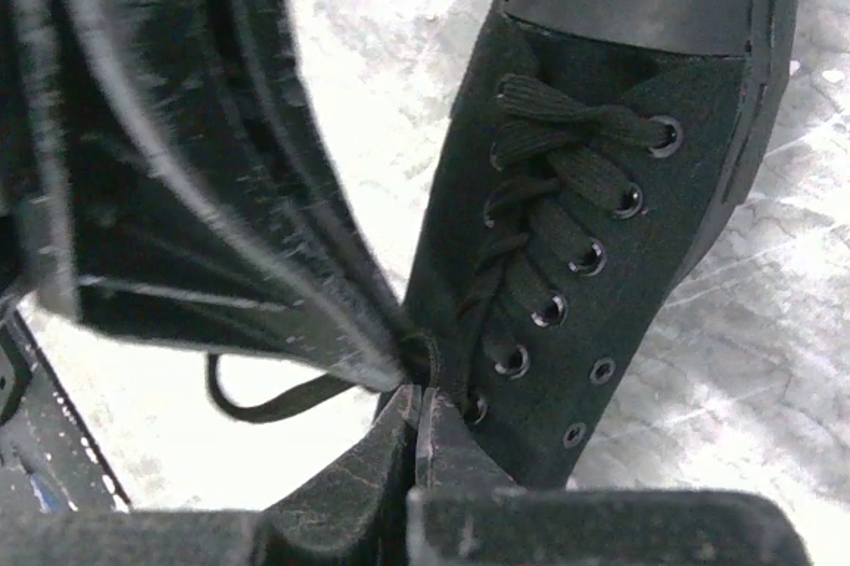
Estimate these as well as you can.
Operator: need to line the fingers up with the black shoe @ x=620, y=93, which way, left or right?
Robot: right
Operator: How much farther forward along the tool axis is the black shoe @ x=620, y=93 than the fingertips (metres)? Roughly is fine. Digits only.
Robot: 0.06
